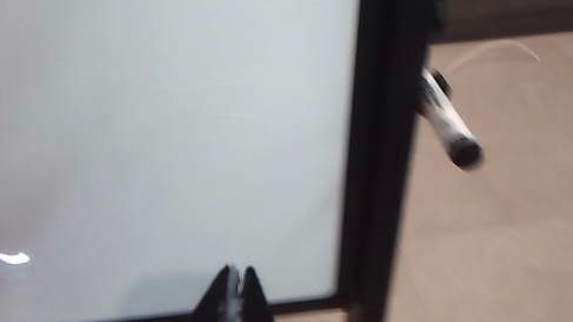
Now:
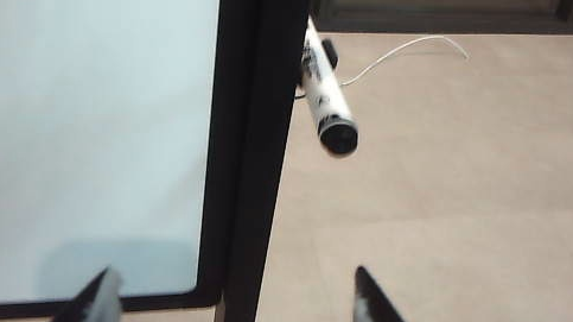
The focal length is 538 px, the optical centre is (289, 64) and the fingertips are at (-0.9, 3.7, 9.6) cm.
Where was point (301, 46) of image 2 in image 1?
[416, 79]
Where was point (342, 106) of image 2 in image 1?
[464, 129]
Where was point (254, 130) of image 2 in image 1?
[384, 154]
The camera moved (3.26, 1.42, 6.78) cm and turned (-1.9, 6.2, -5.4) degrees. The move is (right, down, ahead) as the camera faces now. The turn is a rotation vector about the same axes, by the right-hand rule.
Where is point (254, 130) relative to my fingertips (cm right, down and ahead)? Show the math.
In image 1: (384, 154)
Lens distortion: small
With the camera's turn undone = (384, 154) rotated by (1.9, -6.2, 5.4) degrees = (317, 140)
Shift in x = 317 - 254 = 63 px
Pixels from centre = 317 - 289 = 28 px
Depth = (focal length · move right - pixels from centre · move ahead) / shift = (538 · 3.26 - 28 · 6.78) / 63 = (1753.88 - 189.84) / 63 = 1564.04 / 63 = 24.8 cm
Right of the camera = (x - centre x) · depth / focal length = (254 - 289) · 24.8 / 538 = -1.6 cm
Down from the camera = (y - centre y) · depth / focal length = (130 - 64) · 24.8 / 538 = 3.0 cm
From the fingertips = (right, down, depth) - fingertips = (-1.6, 3.0, 24.8) - (-0.9, 3.7, 9.6) = (-0.7, -0.7, 15.2) cm
Between the fingers? no
